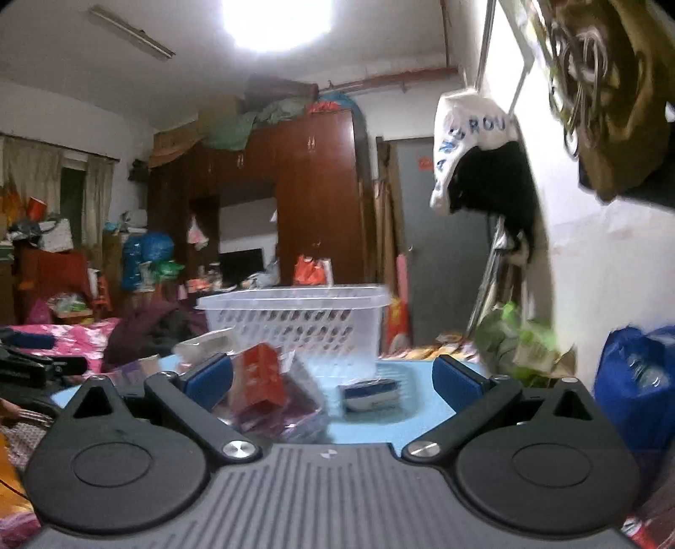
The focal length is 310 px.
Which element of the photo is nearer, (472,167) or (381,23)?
(472,167)

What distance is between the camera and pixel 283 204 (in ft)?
8.998

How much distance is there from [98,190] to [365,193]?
10.767ft

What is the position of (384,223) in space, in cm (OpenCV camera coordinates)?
(45.3, -54.2, 283.1)

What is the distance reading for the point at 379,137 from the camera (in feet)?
9.696

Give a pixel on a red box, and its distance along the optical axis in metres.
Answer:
(260,376), 0.241 metres

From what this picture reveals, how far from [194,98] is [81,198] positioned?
1.886 metres

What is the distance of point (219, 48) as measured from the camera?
2.378 meters

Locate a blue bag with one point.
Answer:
(636,381)

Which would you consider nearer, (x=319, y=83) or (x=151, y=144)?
(x=319, y=83)

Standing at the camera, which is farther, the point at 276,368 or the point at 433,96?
the point at 433,96

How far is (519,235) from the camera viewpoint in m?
1.194

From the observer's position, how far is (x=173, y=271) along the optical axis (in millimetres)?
3005

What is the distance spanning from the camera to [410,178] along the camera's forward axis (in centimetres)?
265.9

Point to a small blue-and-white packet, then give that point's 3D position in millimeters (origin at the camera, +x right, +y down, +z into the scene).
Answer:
[371,394], at (39, 121, 324)

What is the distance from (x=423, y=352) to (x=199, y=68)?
3519mm

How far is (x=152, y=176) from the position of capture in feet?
10.799

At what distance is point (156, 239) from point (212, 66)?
201.3cm

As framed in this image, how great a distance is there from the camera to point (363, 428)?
29.6 centimetres

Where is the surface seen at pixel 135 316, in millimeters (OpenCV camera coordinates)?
(-920, 157, 1236)
